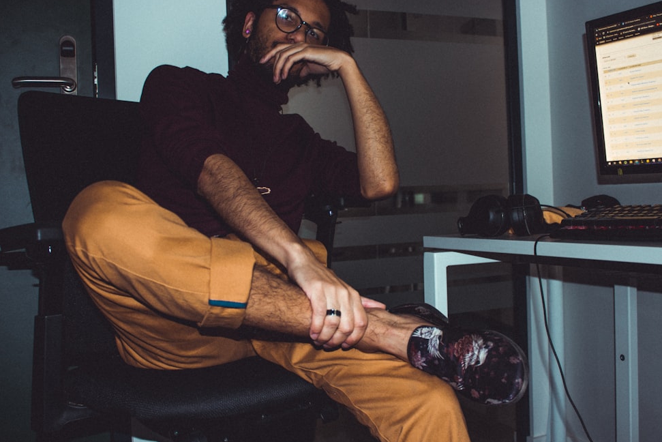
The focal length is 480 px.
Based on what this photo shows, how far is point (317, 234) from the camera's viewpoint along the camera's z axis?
1168 mm

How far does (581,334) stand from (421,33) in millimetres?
1306

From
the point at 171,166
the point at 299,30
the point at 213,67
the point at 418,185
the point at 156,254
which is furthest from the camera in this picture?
the point at 418,185

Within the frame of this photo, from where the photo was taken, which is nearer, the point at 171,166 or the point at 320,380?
the point at 320,380

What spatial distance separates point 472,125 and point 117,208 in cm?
165

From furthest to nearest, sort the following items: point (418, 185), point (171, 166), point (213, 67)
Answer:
point (418, 185) > point (213, 67) > point (171, 166)

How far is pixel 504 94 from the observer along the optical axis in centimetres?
208

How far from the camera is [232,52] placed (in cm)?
163

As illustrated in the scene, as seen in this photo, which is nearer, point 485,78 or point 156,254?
point 156,254

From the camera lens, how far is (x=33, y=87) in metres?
1.50

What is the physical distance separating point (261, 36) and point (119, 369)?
955mm

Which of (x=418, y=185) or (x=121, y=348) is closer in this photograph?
(x=121, y=348)

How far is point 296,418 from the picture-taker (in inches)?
33.7

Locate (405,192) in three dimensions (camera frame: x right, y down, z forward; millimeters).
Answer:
(293, -114, 1911)

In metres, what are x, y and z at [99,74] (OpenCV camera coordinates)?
(-0.72, -0.45, 1.50)

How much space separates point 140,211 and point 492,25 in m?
1.83

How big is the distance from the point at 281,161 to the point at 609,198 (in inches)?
36.7

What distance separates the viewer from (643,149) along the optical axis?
1.21 m

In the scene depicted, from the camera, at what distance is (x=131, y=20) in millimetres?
1520

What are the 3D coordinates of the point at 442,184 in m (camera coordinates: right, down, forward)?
(0.45, -0.15, 1.97)

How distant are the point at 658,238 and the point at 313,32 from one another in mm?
998

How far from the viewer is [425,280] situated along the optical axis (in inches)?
48.1

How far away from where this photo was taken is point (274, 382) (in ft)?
2.57
